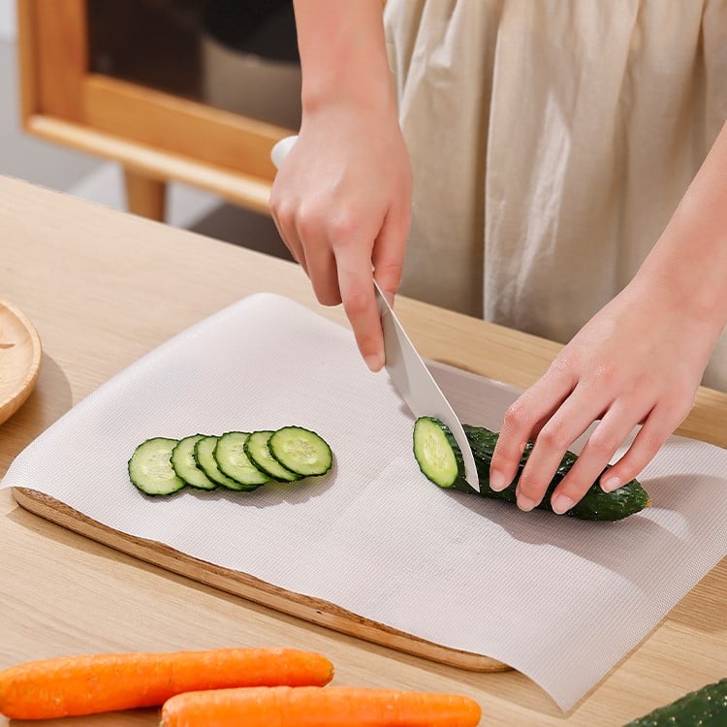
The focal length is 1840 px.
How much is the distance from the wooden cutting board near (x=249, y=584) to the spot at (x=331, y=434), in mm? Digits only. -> 134
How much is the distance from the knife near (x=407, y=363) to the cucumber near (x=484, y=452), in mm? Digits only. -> 72
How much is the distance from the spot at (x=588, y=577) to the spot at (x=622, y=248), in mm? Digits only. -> 327
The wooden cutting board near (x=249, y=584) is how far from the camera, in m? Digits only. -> 1.012
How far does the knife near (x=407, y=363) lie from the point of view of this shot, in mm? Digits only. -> 1089
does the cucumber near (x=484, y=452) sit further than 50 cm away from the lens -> Yes
